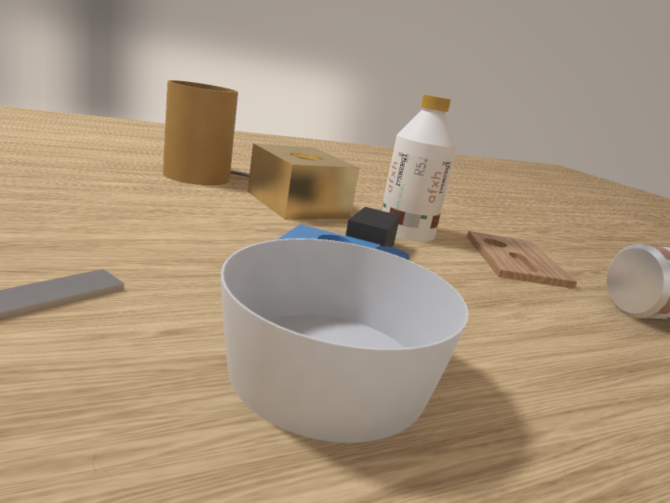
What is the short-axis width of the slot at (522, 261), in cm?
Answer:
1.8 cm
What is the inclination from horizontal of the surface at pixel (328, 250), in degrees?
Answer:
84 degrees
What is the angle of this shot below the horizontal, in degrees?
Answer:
20 degrees
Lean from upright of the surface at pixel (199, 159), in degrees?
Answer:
0 degrees
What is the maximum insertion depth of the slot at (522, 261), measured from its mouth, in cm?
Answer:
0.5 cm
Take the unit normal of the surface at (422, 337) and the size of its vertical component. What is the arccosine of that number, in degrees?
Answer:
80 degrees
